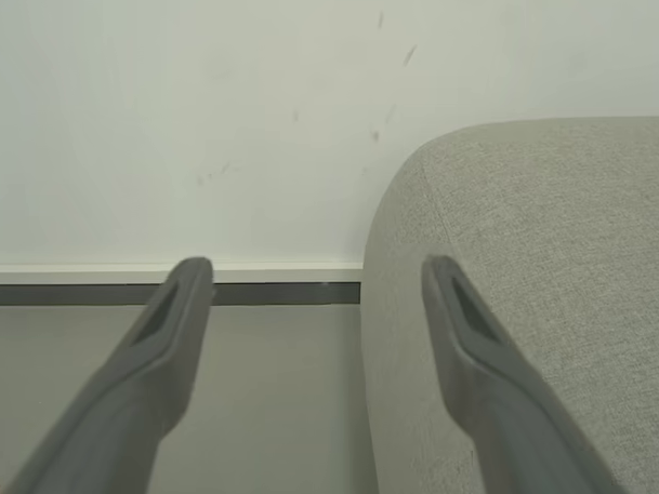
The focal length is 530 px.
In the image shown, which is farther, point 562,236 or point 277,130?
point 277,130

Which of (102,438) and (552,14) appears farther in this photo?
(552,14)

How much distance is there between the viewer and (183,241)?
0.669m

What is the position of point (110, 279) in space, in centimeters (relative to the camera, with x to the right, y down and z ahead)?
(-28.6, 4.2, 68.6)

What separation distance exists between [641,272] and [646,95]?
398 mm

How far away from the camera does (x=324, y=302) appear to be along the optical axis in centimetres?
72.1

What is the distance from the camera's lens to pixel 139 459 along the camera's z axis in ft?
0.248

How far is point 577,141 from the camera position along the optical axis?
0.386m

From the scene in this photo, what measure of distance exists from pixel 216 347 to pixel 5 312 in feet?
1.007

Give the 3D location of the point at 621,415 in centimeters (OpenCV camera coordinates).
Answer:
(12.0, 6.9, 20.8)

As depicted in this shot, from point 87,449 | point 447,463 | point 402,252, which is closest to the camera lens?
point 87,449

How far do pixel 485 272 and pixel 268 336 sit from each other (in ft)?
1.431

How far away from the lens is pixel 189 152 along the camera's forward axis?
0.603 m

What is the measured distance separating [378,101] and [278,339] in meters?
0.325

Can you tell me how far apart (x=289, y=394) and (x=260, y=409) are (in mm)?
39

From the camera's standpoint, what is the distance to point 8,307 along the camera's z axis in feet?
2.363

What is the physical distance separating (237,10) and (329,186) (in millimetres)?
214

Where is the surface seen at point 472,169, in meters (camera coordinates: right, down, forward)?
(0.104, -0.057, 0.379)

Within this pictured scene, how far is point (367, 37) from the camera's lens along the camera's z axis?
0.534 metres

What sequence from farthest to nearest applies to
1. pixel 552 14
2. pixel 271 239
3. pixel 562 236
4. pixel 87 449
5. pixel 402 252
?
pixel 271 239
pixel 552 14
pixel 402 252
pixel 562 236
pixel 87 449

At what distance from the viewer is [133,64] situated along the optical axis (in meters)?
0.547

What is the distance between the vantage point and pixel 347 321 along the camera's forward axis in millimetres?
703
